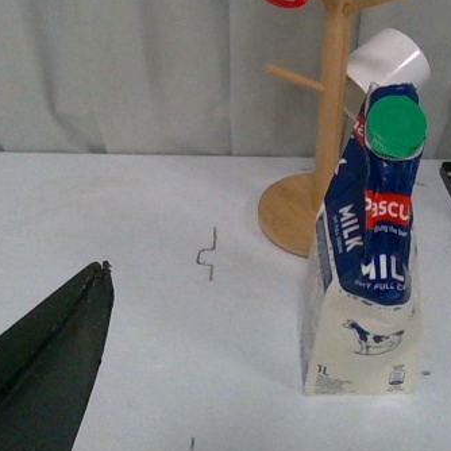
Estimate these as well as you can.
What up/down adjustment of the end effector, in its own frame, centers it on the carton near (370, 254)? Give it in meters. Move the gripper 0.115 meters down.
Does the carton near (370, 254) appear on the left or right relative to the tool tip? For the carton near (370, 254), it's right.
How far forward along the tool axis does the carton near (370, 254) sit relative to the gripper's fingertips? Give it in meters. Approx. 0.138 meters.
